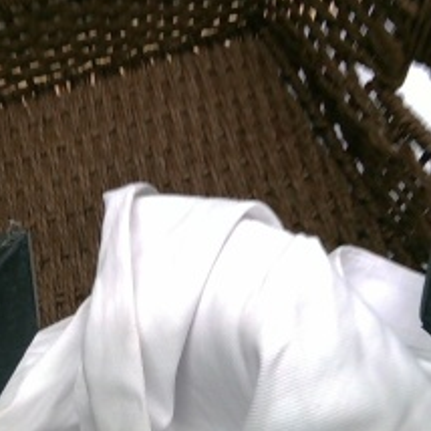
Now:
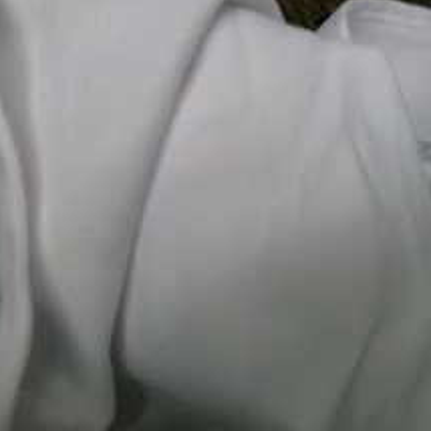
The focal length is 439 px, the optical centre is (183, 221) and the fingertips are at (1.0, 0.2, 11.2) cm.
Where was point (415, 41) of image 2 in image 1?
[377, 275]
